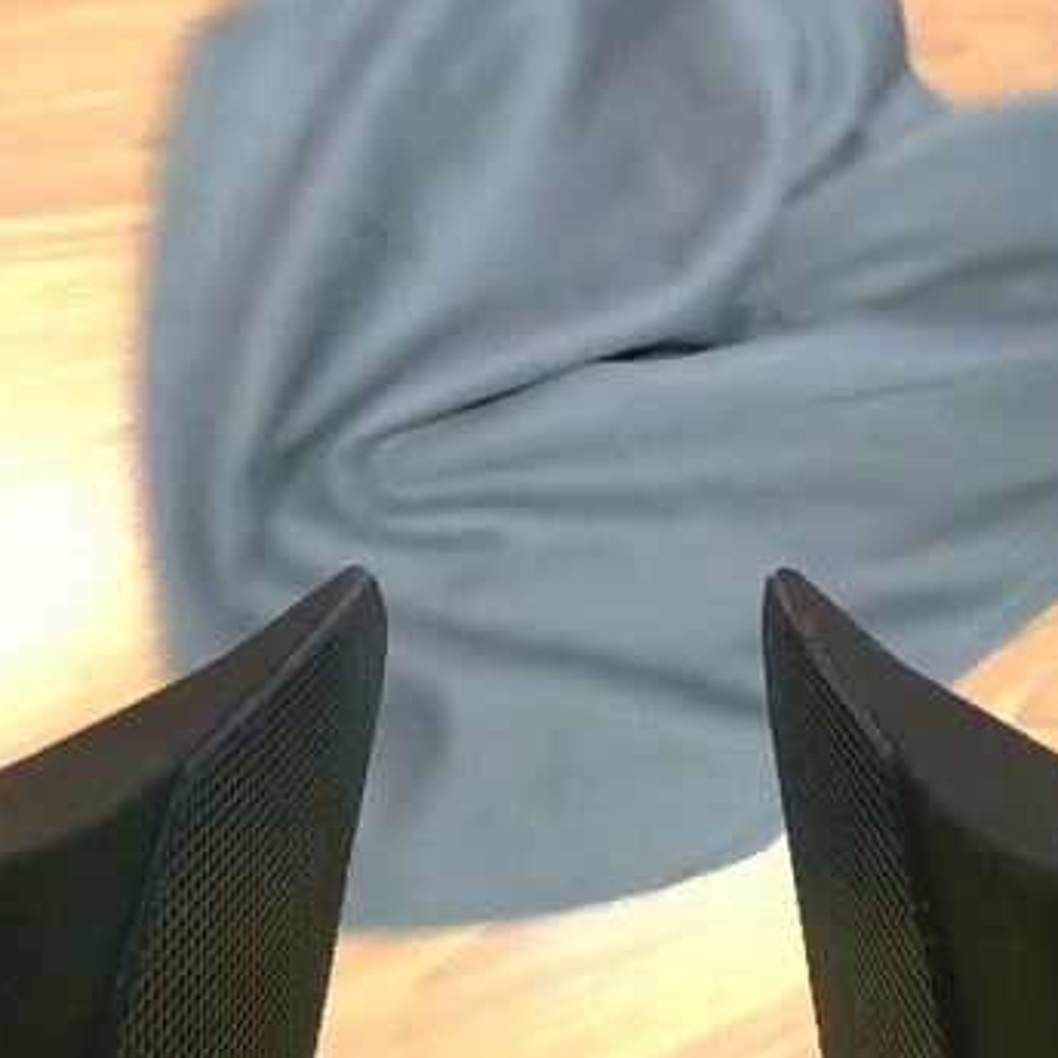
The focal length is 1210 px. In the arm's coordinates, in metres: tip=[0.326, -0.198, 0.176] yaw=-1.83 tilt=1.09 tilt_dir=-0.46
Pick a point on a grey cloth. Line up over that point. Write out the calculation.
Grey cloth: at (598, 293)
Where the gripper would land: (357, 632)
Offset right in the image ~ 0.061 m
Offset up in the image ~ 0.092 m
Image right, in the arm's axes = (cos(yaw), sin(yaw)) = (cos(-1.83), sin(-1.83)) = (-0.256, -0.967)
Image up, in the arm's axes = (-sin(yaw), cos(yaw)) = (0.967, -0.256)
Move = offset right * image right + offset up * image up = 0.061 * (-0.256, -0.967) + 0.092 * (0.967, -0.256) = (0.073, -0.083) m
New position = tip + move = (0.326, -0.198) + (0.073, -0.083) = (0.399, -0.281) m
Distance to move = sqrt(0.073**2 + (-0.083)**2) = 0.111 m
Lined up to begin with (within 0.02 m)? 0.111 >= 0.02, so no
